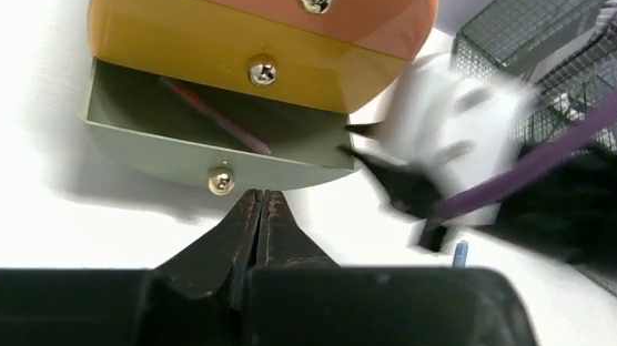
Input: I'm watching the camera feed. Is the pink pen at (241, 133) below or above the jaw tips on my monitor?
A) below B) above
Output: B
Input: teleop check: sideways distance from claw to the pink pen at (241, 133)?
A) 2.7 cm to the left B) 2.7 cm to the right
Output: A
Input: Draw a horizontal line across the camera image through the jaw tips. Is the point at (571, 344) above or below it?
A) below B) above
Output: A
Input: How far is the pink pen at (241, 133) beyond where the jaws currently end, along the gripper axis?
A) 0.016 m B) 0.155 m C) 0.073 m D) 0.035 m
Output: B
